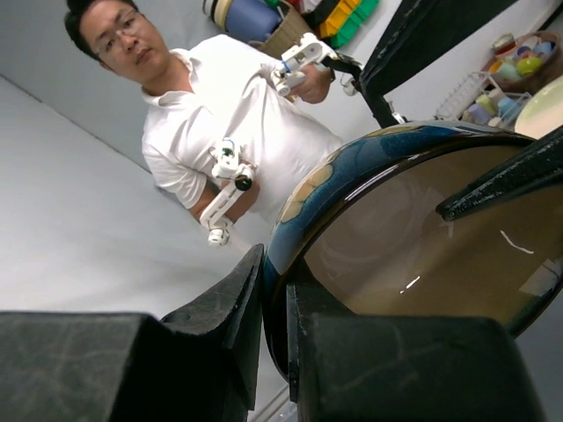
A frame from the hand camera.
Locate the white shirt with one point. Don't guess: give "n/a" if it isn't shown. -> [233, 114]
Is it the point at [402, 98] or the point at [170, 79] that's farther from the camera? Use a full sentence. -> Comparing how far the point at [402, 98] and the point at [170, 79] are from the camera, the farther is the point at [402, 98].
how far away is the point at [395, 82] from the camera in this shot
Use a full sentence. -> Relative to the camera, the point at [395, 82] sits at a depth of 120 millimetres.
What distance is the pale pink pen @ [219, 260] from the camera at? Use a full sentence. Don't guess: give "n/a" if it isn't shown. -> n/a
